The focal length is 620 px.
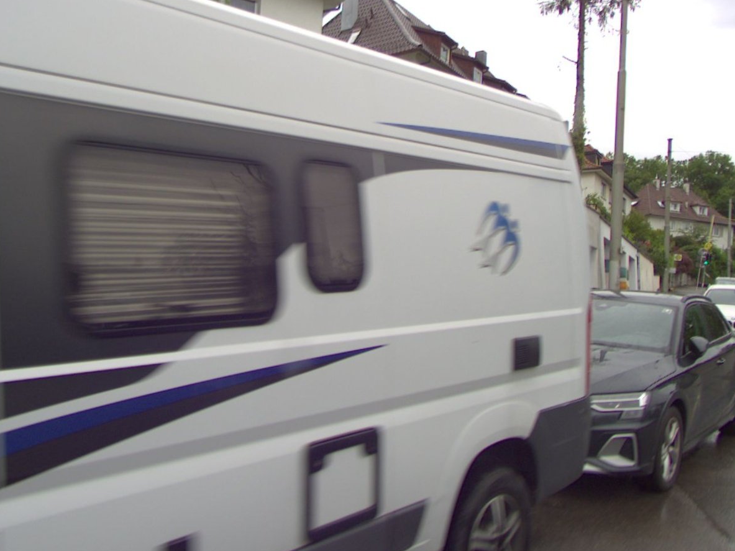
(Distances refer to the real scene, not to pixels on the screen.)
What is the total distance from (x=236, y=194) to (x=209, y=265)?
243 mm

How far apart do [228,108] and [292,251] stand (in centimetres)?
49

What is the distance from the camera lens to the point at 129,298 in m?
1.77

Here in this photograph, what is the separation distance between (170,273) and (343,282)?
0.70 meters

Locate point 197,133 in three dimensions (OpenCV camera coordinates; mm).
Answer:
(-502, -400, 1776)

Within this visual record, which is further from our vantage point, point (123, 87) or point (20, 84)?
point (123, 87)

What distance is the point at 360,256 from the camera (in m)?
2.37

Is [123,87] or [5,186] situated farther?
[123,87]

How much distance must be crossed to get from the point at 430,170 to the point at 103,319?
1.51 meters

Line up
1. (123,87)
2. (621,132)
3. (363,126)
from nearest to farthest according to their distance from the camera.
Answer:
1. (123,87)
2. (363,126)
3. (621,132)

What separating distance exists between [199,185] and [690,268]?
58655 mm

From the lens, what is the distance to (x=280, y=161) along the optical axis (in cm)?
199

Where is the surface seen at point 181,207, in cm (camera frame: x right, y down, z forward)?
(-58, -20, 187)

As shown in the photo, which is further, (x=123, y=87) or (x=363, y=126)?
(x=363, y=126)

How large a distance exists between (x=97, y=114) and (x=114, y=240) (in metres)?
0.34

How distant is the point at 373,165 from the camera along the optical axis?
96.5 inches

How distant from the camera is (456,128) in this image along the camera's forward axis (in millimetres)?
2780

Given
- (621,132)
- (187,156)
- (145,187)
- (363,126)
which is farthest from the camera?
(621,132)

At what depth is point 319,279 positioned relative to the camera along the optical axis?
7.09 feet

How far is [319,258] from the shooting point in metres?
2.09

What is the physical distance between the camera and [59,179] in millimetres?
1555

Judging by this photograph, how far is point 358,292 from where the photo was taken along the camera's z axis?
85.5 inches

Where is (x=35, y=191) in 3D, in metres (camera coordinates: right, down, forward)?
(-0.84, -0.20, 1.49)
